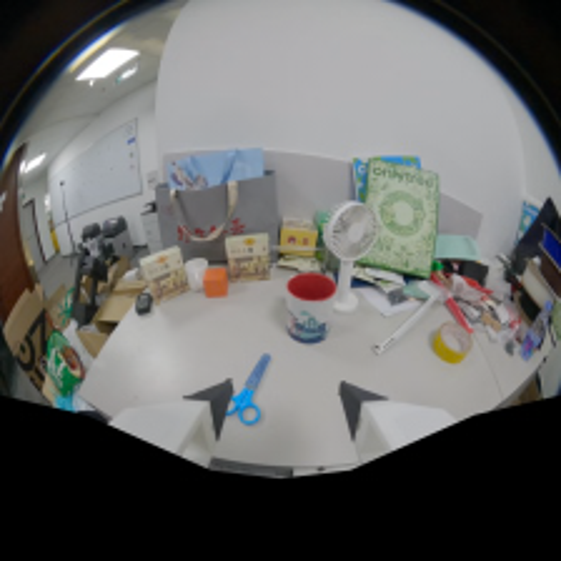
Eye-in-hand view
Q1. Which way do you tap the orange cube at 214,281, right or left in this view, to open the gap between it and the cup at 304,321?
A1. left

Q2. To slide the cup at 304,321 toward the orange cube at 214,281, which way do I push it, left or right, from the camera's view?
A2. left

